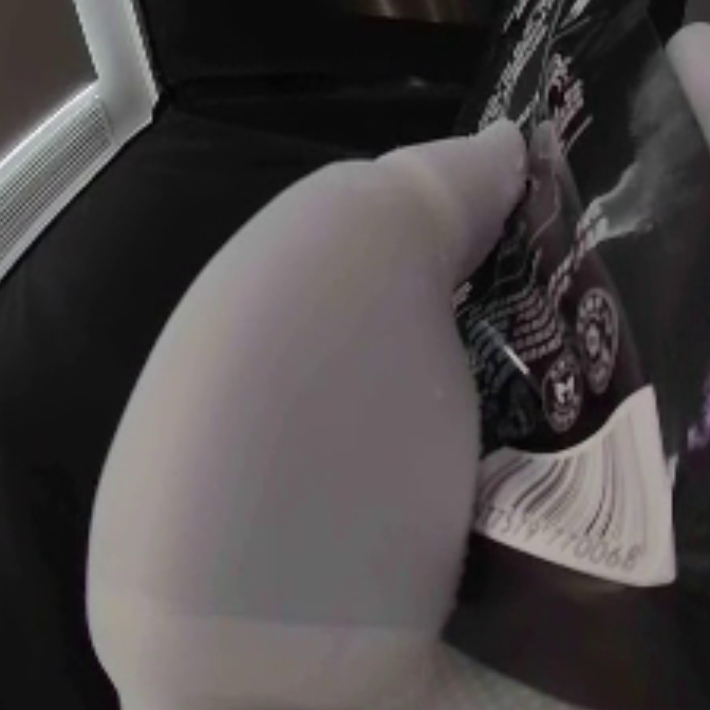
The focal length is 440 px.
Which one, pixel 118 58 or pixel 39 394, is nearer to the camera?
pixel 39 394

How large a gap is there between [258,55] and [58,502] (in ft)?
3.435

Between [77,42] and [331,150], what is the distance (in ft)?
2.755

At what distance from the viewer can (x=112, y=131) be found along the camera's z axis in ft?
3.968

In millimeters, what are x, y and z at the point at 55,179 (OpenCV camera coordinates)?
(-900, -365, 1070)

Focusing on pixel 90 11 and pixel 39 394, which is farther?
pixel 90 11

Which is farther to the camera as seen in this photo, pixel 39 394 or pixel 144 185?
pixel 144 185

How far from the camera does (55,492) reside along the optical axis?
66.7cm

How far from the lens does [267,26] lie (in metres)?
1.059

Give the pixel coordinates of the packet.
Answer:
(597, 207)

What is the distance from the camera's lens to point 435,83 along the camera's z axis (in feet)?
3.436

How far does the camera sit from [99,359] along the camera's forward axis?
2.649 ft

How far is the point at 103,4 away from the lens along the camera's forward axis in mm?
1010

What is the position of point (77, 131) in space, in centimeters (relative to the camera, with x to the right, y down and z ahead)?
(-86.5, -49.4, 109.7)

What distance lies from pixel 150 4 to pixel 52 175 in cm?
52.2

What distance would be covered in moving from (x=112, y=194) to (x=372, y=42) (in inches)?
32.27

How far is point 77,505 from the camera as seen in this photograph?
65.2 centimetres

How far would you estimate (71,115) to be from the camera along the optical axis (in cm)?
106.6
